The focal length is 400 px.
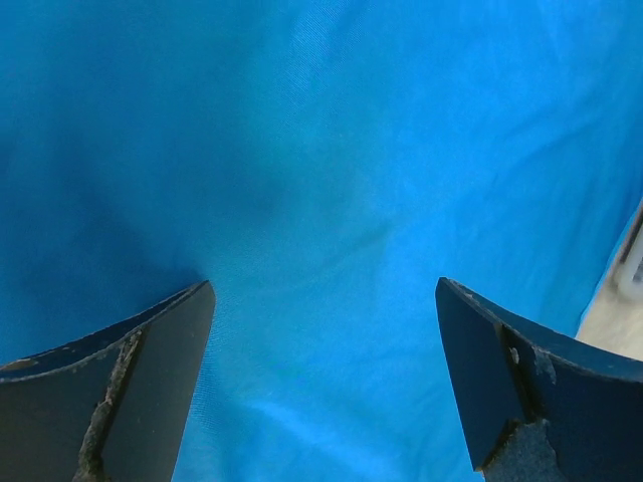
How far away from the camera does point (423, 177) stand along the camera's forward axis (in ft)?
0.670

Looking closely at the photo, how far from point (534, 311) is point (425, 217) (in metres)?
0.179

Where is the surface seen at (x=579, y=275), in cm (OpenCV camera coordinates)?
(23.2, 3.0, 35.9)

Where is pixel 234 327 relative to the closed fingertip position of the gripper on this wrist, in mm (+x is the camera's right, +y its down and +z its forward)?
(-37, 17, 15)

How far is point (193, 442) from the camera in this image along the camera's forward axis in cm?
16.8

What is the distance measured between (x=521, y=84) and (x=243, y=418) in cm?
23.7

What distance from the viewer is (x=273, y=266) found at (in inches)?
6.56

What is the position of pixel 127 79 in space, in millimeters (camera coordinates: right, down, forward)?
(-60, -49, 118)

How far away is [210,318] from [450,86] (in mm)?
159

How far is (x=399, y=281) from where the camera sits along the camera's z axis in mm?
213

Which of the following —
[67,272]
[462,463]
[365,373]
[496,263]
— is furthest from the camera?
[462,463]

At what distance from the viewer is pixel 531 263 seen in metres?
0.299

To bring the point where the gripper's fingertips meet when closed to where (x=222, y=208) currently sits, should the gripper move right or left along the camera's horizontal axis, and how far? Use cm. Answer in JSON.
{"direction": "left", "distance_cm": 3.7}

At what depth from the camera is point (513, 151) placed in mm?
244

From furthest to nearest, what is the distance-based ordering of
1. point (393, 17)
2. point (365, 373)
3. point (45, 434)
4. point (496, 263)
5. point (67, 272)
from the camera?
point (496, 263) > point (365, 373) > point (393, 17) > point (67, 272) > point (45, 434)

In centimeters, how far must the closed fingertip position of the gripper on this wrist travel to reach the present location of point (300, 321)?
3.8

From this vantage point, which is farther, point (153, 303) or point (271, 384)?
point (271, 384)

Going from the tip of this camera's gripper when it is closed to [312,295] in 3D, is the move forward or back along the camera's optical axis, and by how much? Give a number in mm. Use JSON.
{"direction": "forward", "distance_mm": 32}

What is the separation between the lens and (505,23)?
0.681ft

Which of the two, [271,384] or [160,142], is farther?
[271,384]

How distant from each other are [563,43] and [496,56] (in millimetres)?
68

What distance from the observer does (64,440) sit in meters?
0.067

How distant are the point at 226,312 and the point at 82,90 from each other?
0.300ft

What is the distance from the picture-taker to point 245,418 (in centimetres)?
18.1

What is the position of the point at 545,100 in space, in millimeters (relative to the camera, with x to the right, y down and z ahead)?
(139, -90, 248)

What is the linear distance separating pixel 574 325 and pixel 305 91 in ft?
1.225
